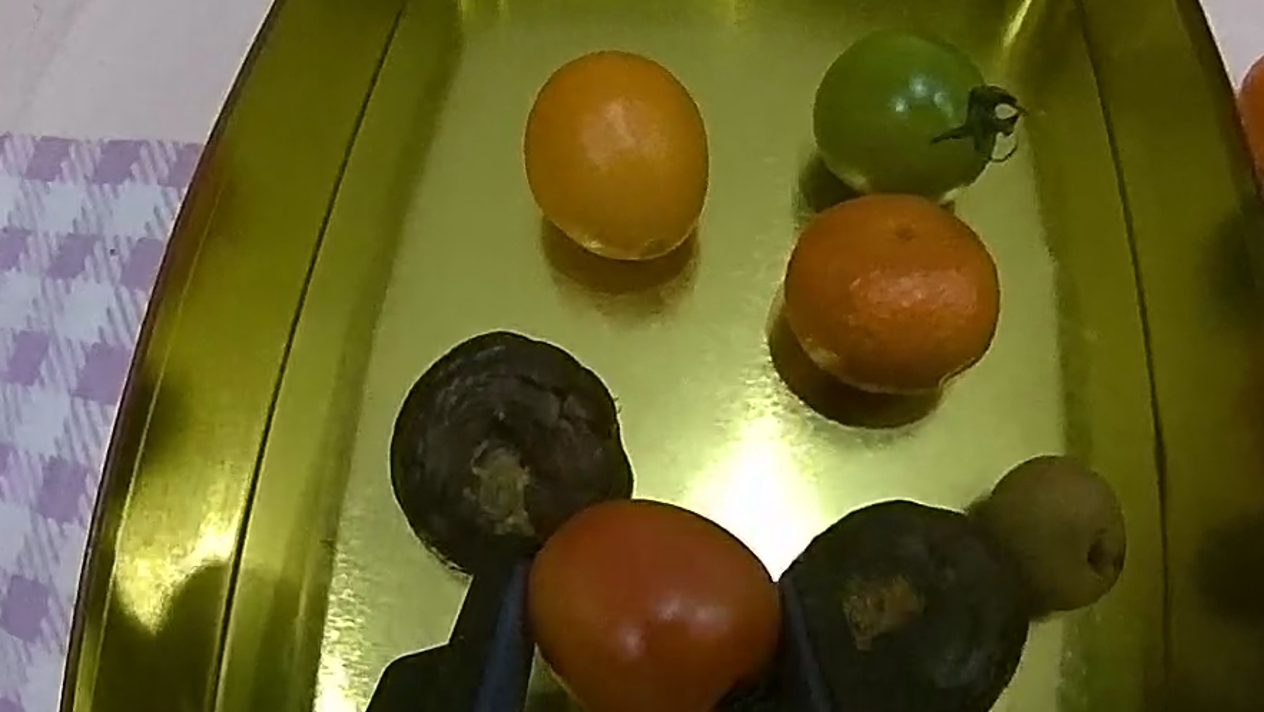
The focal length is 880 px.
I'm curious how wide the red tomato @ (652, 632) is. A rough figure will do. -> ~29 millimeters
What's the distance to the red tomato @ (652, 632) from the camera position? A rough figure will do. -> ~101 millimeters
